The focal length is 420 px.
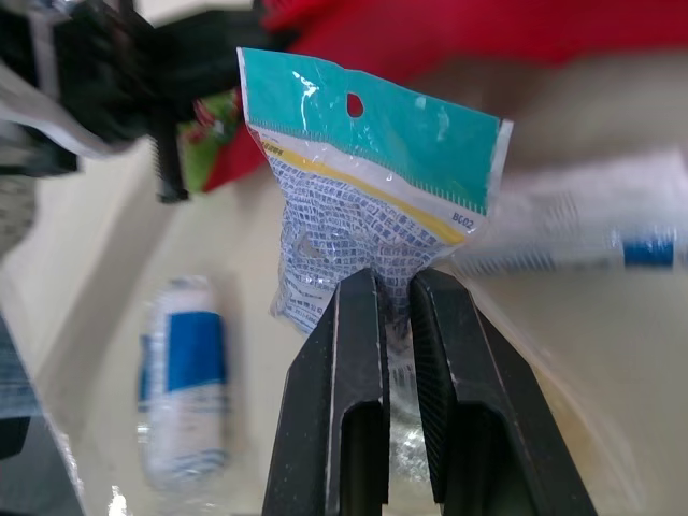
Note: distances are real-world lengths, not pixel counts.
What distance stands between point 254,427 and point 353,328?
120 millimetres

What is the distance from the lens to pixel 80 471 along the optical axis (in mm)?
236

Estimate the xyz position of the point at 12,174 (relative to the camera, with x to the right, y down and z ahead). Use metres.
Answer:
(-0.153, -0.039, 0.190)

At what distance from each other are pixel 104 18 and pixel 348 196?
0.454 ft

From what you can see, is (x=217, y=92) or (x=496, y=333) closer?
(x=496, y=333)

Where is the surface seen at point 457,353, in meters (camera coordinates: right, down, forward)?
(0.017, 0.014, 0.064)

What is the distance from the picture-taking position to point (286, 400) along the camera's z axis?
6.2 centimetres

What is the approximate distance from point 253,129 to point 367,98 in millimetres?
30

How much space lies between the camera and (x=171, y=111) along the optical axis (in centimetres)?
19.1

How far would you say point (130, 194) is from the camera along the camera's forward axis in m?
0.282

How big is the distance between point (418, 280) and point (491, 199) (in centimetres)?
2.1

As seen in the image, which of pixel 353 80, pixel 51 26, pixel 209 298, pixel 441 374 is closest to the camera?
pixel 441 374

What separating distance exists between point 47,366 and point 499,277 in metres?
0.319

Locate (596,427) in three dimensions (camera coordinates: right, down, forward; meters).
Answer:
(0.060, 0.040, 0.101)

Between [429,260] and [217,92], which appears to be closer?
[429,260]

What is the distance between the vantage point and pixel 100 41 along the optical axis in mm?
158

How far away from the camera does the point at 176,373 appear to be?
18.1 centimetres

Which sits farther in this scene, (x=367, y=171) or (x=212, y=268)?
(x=212, y=268)

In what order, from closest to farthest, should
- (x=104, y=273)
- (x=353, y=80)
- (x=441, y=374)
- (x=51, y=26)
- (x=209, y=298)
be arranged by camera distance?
1. (x=441, y=374)
2. (x=353, y=80)
3. (x=51, y=26)
4. (x=209, y=298)
5. (x=104, y=273)

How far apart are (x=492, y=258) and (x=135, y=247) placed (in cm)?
22.6

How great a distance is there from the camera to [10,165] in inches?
7.19

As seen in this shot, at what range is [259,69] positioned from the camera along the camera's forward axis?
0.094 metres

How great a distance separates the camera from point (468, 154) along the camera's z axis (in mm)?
78
